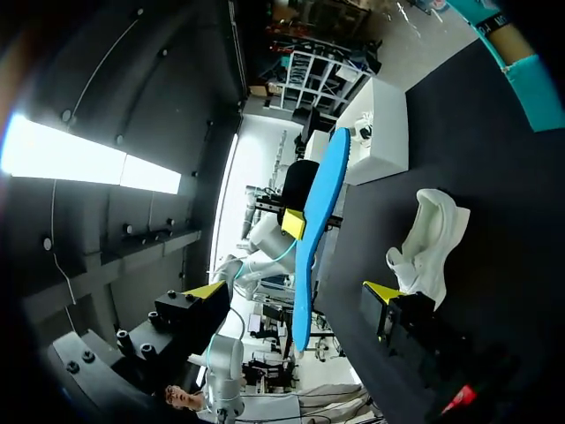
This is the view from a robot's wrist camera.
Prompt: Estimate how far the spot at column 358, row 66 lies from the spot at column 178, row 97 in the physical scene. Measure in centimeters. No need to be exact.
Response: 333 centimetres

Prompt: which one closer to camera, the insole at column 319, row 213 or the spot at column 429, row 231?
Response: the insole at column 319, row 213

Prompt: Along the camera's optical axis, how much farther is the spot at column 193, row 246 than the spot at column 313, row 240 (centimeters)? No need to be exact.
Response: 439 centimetres

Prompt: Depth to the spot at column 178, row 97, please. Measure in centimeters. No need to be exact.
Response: 245 centimetres

